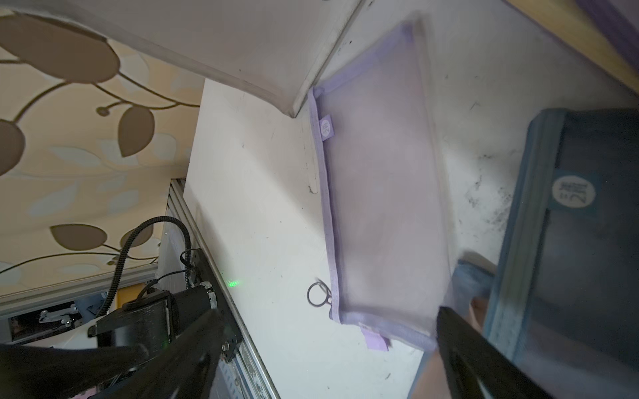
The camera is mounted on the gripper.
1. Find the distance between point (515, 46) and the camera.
Close to 14.0 cm.
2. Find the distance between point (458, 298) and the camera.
Close to 16.3 cm.
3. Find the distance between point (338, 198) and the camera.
Close to 23.3 cm.
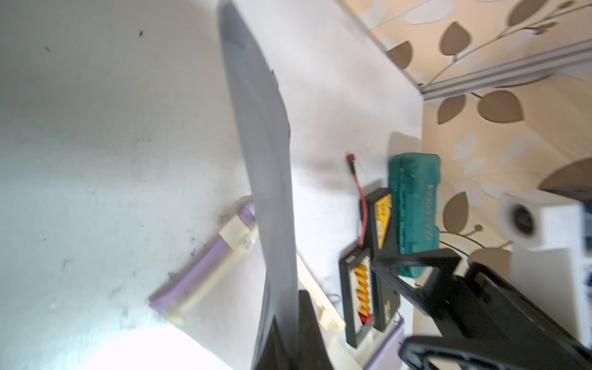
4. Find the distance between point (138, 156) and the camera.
Close to 15.5 cm.
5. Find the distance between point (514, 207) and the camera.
Close to 18.0 cm.
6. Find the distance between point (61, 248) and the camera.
Close to 13.1 cm.
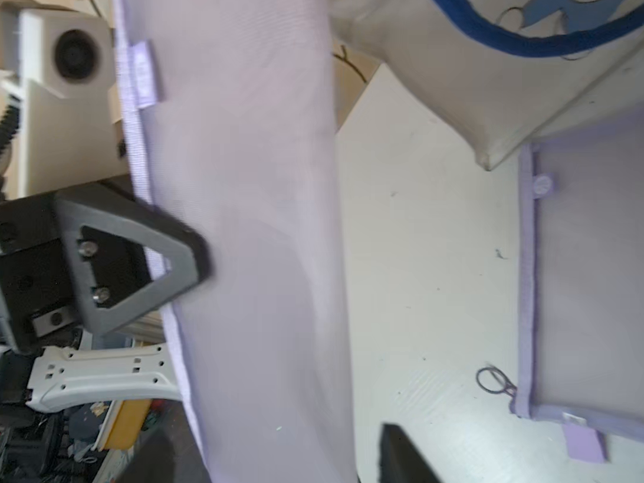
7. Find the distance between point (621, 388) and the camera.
Close to 31.2 cm.
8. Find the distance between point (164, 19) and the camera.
Close to 10.7 cm.
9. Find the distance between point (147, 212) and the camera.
Close to 14.8 cm.
